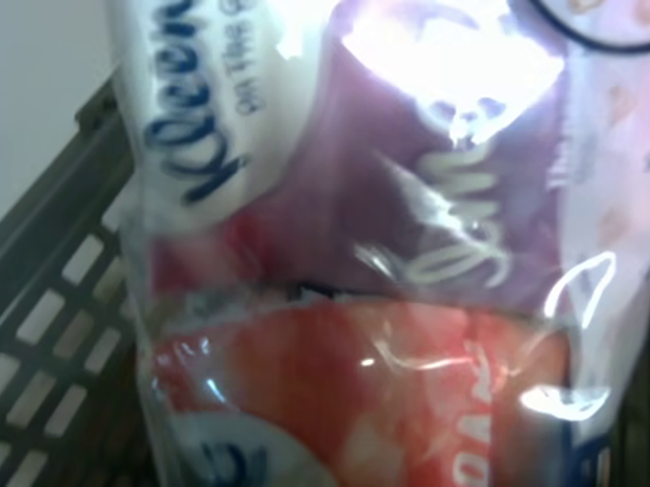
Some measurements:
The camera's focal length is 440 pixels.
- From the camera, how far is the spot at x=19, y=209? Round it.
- 24 cm
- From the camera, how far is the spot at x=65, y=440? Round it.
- 26 cm
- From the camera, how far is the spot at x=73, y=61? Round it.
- 43 cm
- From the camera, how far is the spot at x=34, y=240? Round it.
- 24 cm
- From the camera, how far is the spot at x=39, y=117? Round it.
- 41 cm
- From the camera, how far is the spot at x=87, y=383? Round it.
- 27 cm
